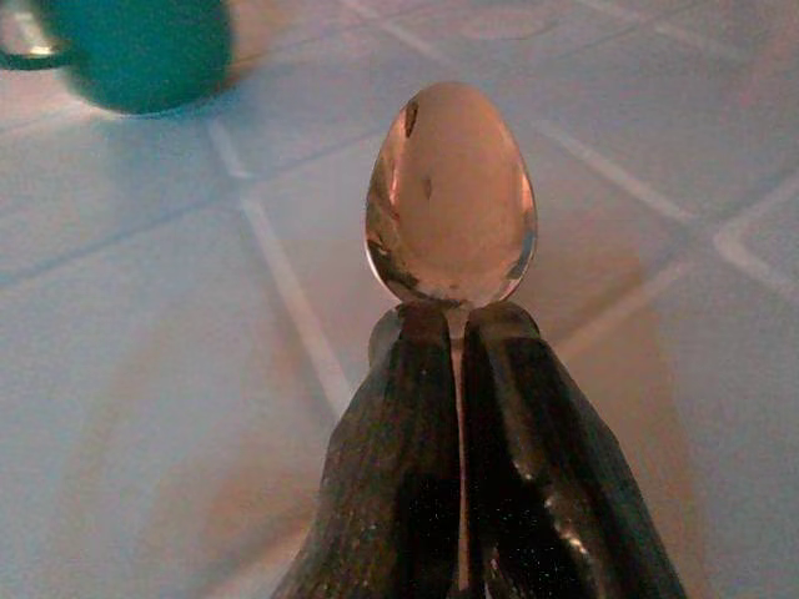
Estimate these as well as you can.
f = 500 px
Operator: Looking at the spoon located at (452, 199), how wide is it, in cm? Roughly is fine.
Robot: 4 cm.
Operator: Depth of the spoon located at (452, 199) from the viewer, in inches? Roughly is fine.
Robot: 5 in.
